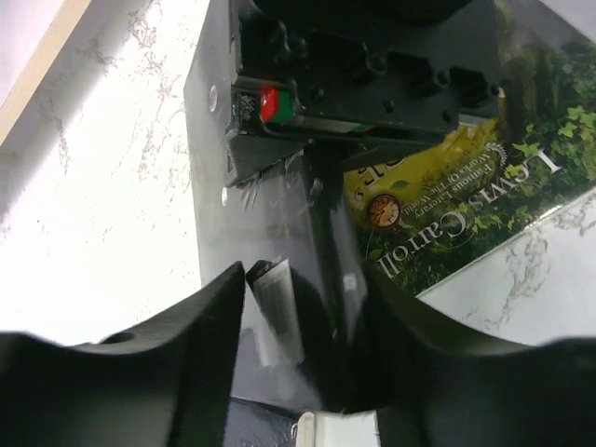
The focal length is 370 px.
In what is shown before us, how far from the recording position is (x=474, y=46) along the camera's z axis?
0.315 ft

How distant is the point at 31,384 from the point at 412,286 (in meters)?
0.16

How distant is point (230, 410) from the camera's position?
204 mm

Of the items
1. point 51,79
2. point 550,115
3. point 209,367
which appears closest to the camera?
point 209,367

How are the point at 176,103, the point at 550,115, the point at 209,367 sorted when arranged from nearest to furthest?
1. the point at 209,367
2. the point at 550,115
3. the point at 176,103

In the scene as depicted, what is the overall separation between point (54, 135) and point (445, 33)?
46.5 cm

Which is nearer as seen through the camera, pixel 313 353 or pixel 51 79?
pixel 313 353

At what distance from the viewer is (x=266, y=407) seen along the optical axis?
19.4cm

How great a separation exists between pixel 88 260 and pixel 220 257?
220mm

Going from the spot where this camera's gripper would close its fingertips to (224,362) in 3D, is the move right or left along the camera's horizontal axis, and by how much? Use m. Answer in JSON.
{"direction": "left", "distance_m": 0.021}

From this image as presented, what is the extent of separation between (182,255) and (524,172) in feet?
0.73

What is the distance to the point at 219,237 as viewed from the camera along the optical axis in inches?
7.48

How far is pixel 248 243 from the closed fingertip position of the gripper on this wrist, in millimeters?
24

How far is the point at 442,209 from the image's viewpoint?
16.7 cm

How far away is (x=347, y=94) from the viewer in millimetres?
84

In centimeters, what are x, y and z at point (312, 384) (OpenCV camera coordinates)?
(0.3, 4.5, 10.4)

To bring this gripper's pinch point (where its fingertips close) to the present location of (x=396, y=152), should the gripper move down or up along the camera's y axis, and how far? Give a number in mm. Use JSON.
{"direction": "up", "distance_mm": 42}

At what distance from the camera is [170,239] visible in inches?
11.07

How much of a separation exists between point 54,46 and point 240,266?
31.9cm

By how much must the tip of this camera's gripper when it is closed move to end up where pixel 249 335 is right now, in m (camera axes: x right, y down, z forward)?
(-0.021, 0.027, 0.000)

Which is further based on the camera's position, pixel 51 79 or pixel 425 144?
pixel 51 79

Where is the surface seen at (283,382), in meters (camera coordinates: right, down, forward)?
(-0.007, 0.052, 0.121)

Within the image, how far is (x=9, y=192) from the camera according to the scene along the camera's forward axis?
464mm

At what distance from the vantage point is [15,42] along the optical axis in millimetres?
346

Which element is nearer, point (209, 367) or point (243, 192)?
point (209, 367)

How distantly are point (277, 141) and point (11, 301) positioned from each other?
47.1cm

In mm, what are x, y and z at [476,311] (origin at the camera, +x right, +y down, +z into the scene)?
(77, 39, 162)
